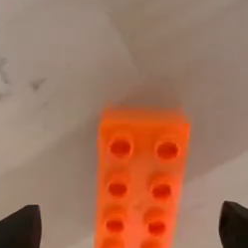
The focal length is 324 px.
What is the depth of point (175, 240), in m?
0.18
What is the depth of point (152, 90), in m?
0.14
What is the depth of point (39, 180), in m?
0.16
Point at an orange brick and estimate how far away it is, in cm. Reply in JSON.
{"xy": [143, 199], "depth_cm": 14.0}
